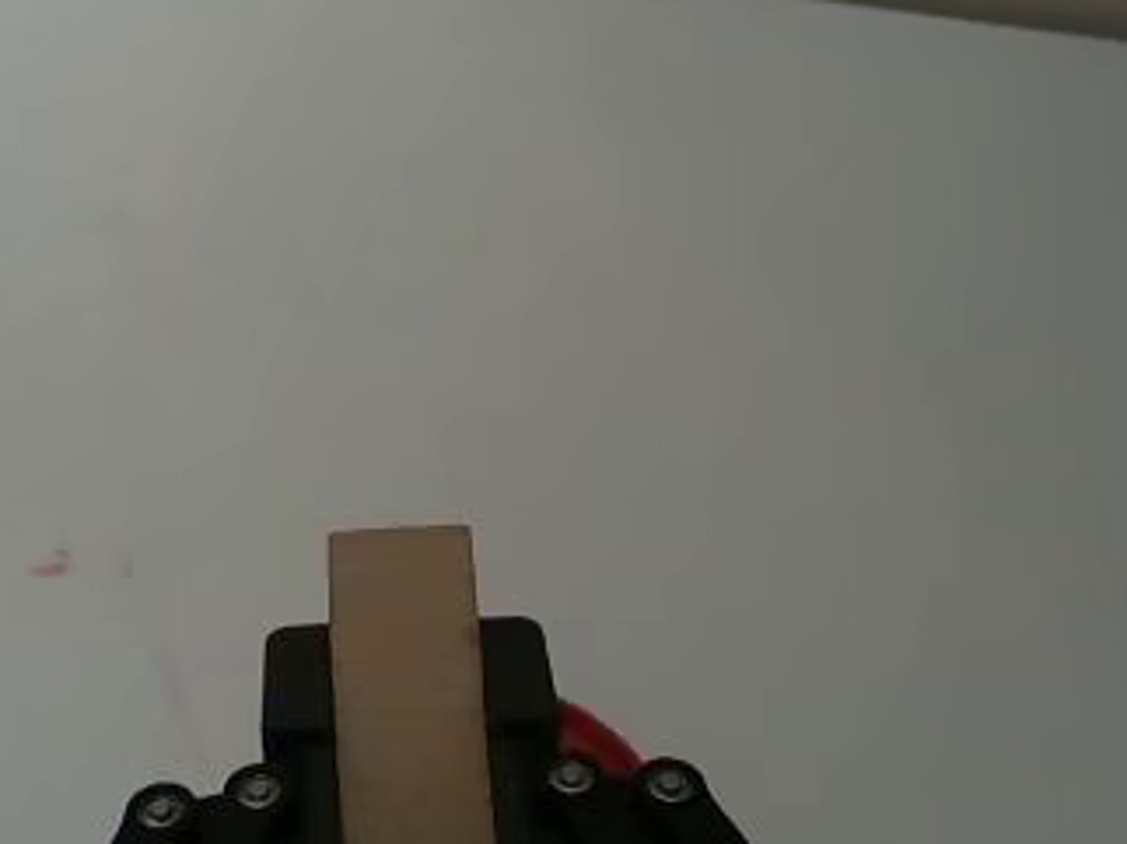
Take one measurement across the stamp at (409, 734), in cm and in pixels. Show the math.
Actual size ≈ 1.6 cm
Opposite edges: (337, 738), (484, 730)
Apparent size = √((484 - 337)² + (738 - 730)²) = 147 px
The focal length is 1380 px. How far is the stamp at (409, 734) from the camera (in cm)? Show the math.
Depth = focal length · actual size / apparent size = 1380 · 1.6 / 147 = 15.0 cm
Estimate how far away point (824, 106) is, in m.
0.37
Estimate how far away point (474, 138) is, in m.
0.35
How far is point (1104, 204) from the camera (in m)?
0.35
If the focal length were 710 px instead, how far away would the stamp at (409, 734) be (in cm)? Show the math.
Depth = focal length · actual size / apparent size = 710 · 1.6 / 147 = 7.7 cm
